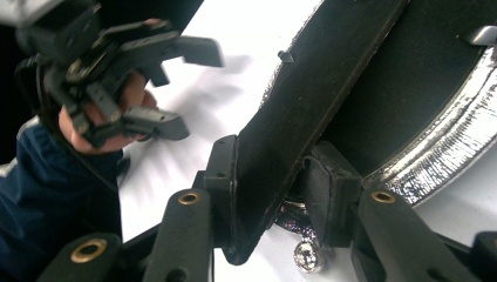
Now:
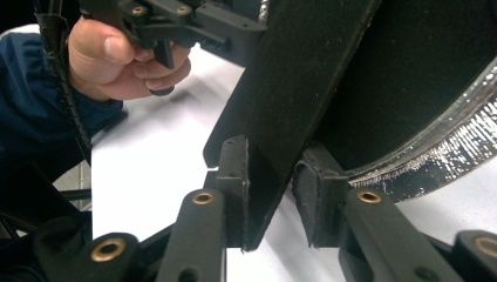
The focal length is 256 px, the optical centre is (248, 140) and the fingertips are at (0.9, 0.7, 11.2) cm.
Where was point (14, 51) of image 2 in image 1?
[29, 139]
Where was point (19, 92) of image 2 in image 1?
[40, 168]
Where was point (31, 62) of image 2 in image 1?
[41, 143]
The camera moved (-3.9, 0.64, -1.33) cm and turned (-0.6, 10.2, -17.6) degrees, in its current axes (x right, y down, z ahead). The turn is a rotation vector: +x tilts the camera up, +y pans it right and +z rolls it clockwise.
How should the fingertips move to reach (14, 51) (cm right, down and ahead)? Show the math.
Same point in image 1: (29, 139)
Lens distortion: small
With the camera's turn undone = (29, 139) rotated by (0.6, -10.2, 17.6) degrees = (-51, 49)
Disparity in x = -51 − 14 = -65 px
Pixels from centre = -51 − 248 = -299 px
Depth = (focal length × move right − pixels from centre × move ahead) / disparity = (256 × (-3.9) − (-299) × (-1.33)) / (-65) = (-998.4 − 397.67) / (-65) = -1396.07 / (-65) = 21.5 cm
Right of the camera ≈ -19.8 cm
Down from the camera ≈ -7.6 cm
Offset = (right, down, depth) − fingertips = (-19.8, -7.6, 21.5) − (0.9, 0.7, 11.2) = (-20.7, -8.3, 10.3) cm
Between the fingers? no
